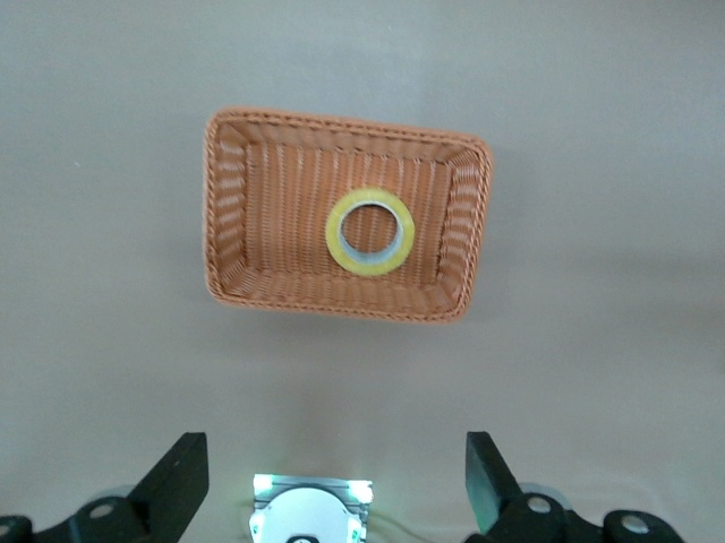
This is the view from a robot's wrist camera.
Query: Could you estimate how far pixel (49, 102) is from the camera?
A. 31.6 cm B. 54.1 cm
Result: B
Query: Estimate depth: pixel (595, 514).
A. 76.5 cm B. 50.3 cm C. 116.5 cm
Result: A
Query: Pixel (173, 488) or pixel (557, 417), farther from camera?
A. pixel (173, 488) B. pixel (557, 417)
Result: B
Query: How far is pixel (419, 172) away from pixel (595, 514)?
A. 67.4 cm B. 280.2 cm C. 108.4 cm D. 174.3 cm
Result: A
